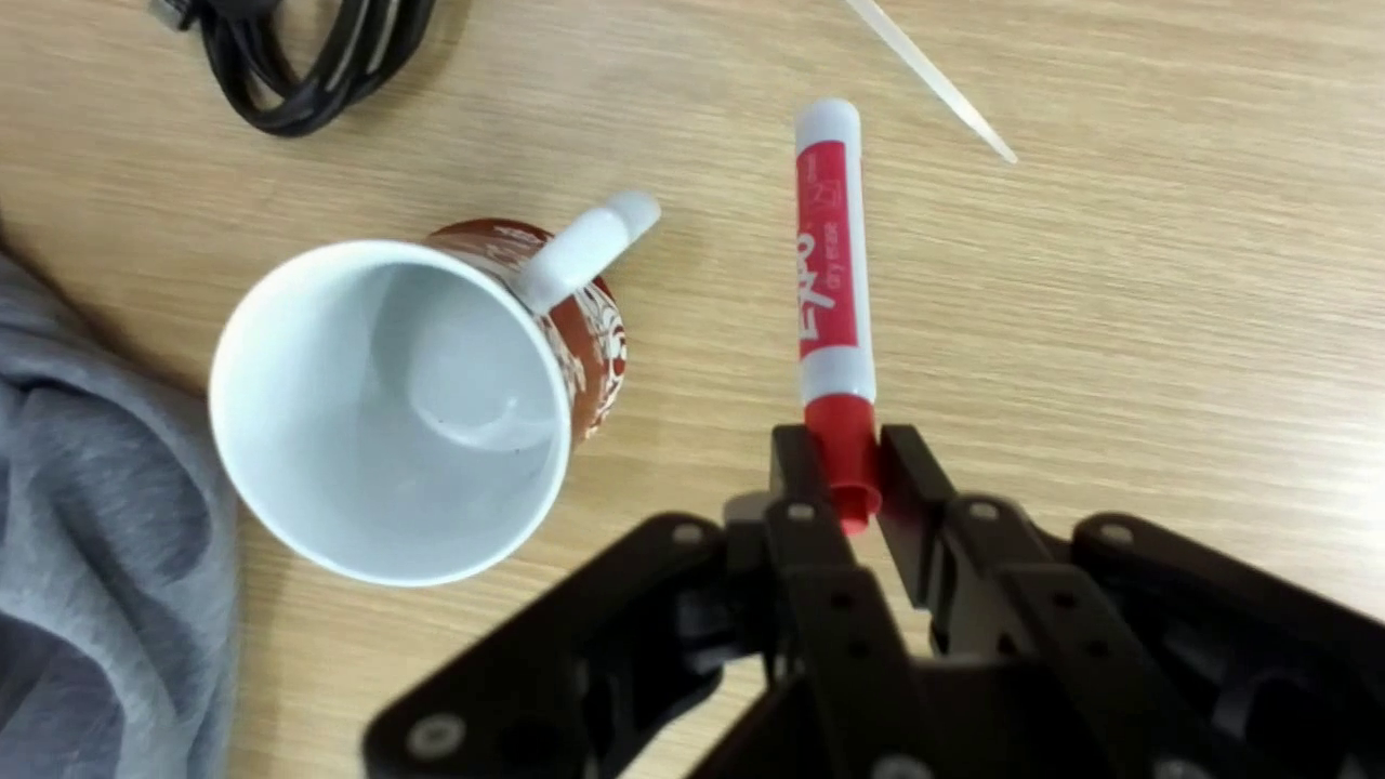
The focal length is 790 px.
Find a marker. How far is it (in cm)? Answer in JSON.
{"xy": [833, 260], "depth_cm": 17.9}
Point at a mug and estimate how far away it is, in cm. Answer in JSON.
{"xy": [411, 411], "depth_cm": 28.7}
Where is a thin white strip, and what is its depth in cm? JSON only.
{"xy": [934, 78], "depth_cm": 25.0}
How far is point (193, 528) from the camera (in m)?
0.274
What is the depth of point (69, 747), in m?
0.271
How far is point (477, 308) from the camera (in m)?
0.279
